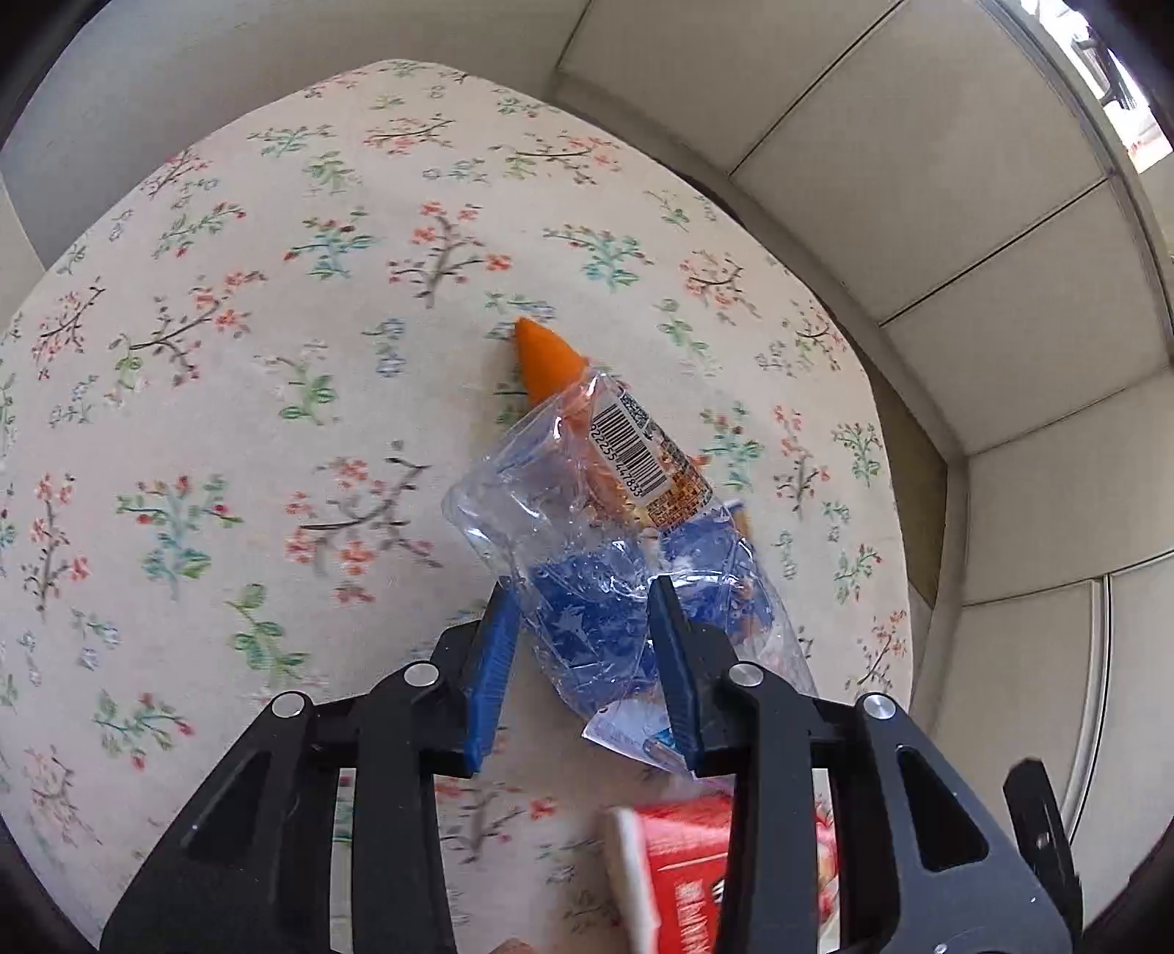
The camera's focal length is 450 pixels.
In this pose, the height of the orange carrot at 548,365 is 2.1 cm.
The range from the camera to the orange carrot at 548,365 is 15.8 cm.
